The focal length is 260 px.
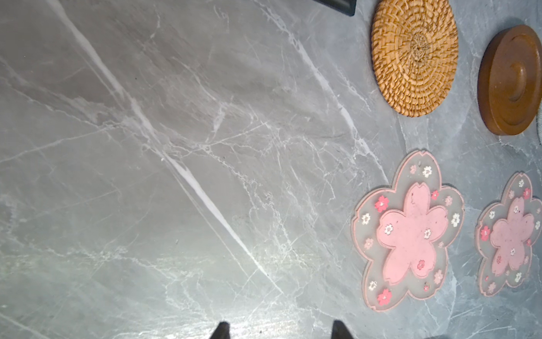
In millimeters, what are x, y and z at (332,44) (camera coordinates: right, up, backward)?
(48, 90, -207)

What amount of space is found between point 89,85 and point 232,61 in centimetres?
8.4

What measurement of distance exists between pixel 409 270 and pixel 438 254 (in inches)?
1.82

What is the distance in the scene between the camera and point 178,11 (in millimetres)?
167

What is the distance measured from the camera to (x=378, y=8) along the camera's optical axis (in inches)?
8.49

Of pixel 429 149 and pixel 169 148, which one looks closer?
pixel 169 148

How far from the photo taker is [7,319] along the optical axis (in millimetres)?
147

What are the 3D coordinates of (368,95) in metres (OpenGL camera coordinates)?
(0.084, 0.059, -0.225)

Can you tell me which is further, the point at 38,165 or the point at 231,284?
the point at 231,284

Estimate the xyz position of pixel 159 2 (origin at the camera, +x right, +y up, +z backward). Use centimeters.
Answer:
(-6.5, 9.1, -16.3)

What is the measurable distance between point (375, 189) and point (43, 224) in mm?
241

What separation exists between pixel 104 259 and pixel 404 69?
0.266 metres

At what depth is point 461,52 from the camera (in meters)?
0.263

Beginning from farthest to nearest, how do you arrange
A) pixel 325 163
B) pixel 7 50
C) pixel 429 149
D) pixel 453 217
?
pixel 453 217
pixel 429 149
pixel 325 163
pixel 7 50

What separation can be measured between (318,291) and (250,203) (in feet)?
0.331

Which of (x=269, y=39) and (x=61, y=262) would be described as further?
(x=269, y=39)

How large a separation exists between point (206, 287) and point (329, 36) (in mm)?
199

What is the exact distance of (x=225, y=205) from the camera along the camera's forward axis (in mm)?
187

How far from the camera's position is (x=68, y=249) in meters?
0.155

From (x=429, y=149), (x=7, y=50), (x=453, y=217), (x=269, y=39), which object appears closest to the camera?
(x=7, y=50)

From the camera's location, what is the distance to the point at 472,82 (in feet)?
0.896

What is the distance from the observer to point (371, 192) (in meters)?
0.235

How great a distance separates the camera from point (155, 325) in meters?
0.175
